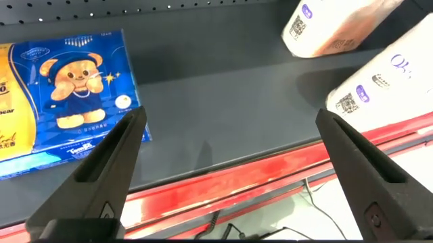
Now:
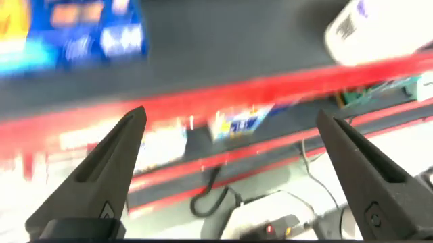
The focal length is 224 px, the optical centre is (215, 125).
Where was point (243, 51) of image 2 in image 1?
[246, 132]
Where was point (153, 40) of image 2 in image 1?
[157, 126]
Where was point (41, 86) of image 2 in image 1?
[46, 186]
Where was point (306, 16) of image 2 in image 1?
[306, 88]
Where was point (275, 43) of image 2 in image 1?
[276, 120]
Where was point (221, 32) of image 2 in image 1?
[224, 112]
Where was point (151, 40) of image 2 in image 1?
[155, 127]
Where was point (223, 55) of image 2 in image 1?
[226, 137]
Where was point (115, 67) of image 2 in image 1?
hidden
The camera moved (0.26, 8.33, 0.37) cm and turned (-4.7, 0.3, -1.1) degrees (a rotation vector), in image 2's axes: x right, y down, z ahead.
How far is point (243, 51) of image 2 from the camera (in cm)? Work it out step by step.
Match in image 1: (246, 132)
Lens distortion: small
Corrected for the turn = (246, 132) rotated by (4.7, -0.3, 1.1) degrees = (245, 114)
Parallax in y = 114 - 51 = 63 px
Pixels from centre = 114 - 125 = -11 px
Depth = (focal length * move down - pixels from centre * move ahead) / parallax = (224 * 8.33 - (-11) * 0.37) / 63 = (1865.92 - (-4.07)) / 63 = 1869.99 / 63 = 29.7 cm
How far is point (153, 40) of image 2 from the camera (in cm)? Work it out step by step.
Match in image 1: (157, 126)
Lens distortion: small
Corrected for the turn = (157, 126) rotated by (4.7, -0.3, 1.1) degrees = (156, 106)
Parallax in y = 106 - 40 = 66 px
Pixels from centre = 106 - 125 = -19 px
Depth = (focal length * move down - pixels from centre * move ahead) / parallax = (224 * 8.33 - (-19) * 0.37) / 66 = (1865.92 - (-7.03)) / 66 = 1872.95 / 66 = 28.4 cm
